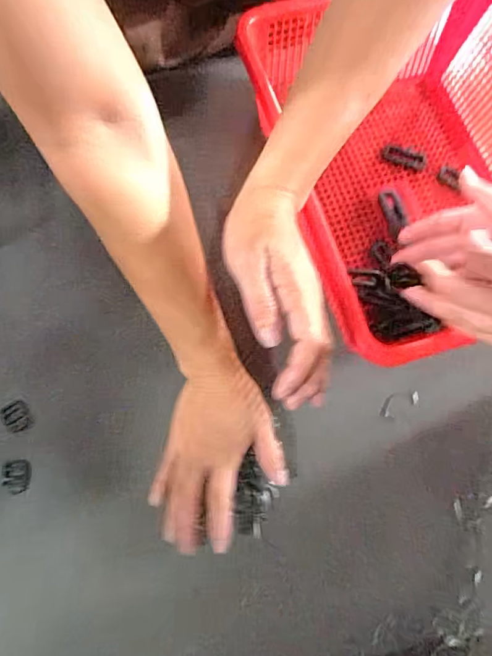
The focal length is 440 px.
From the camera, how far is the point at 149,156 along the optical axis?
294 mm

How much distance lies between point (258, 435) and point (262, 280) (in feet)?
0.536

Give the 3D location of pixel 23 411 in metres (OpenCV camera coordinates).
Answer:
(-0.215, 0.080, 0.425)

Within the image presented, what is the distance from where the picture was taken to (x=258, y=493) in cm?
39.8

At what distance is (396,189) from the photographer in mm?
484

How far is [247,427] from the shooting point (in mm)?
384

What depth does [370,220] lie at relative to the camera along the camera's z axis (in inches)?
18.80

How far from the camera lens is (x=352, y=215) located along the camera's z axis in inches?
19.04

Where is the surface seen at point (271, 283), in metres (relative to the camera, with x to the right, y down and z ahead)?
(0.016, -0.028, 0.279)

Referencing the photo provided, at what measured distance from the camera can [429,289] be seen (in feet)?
1.013

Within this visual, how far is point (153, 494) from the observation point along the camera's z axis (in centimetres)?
39.6

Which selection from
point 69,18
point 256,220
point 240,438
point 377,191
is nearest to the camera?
point 69,18

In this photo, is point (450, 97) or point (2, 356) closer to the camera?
point (2, 356)

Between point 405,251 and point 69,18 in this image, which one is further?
point 405,251

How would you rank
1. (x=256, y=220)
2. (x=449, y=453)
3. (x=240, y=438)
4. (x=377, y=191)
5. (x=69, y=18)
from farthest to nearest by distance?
(x=377, y=191)
(x=449, y=453)
(x=240, y=438)
(x=256, y=220)
(x=69, y=18)

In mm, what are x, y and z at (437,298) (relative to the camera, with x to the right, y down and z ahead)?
(132, -20, 302)

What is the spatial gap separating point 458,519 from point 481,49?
0.480m

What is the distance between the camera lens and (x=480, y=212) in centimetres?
36.0

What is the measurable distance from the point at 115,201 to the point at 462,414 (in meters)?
0.367

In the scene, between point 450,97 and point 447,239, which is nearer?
point 447,239

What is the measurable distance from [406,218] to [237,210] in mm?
252

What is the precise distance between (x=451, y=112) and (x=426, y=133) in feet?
0.126

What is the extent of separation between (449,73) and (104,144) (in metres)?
0.432
